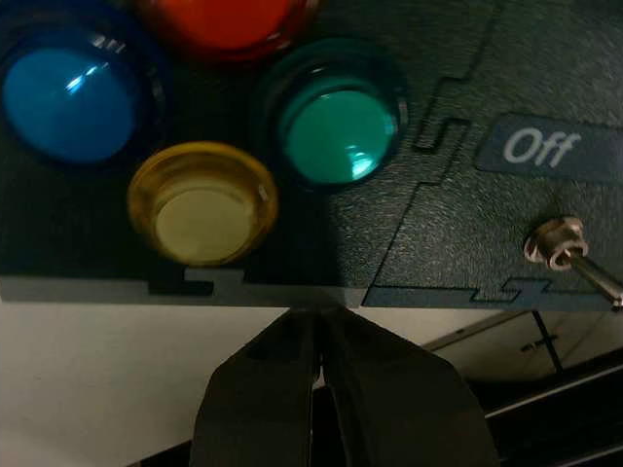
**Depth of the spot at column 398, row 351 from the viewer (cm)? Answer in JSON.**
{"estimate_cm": 9.1}

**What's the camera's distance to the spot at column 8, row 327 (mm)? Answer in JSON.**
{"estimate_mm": 229}

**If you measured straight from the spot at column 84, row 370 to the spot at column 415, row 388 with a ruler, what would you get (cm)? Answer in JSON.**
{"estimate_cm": 26.2}

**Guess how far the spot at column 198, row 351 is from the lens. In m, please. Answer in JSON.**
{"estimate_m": 0.277}

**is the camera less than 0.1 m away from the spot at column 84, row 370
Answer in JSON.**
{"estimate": false}

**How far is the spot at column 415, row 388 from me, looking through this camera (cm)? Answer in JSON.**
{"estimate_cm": 7.6}

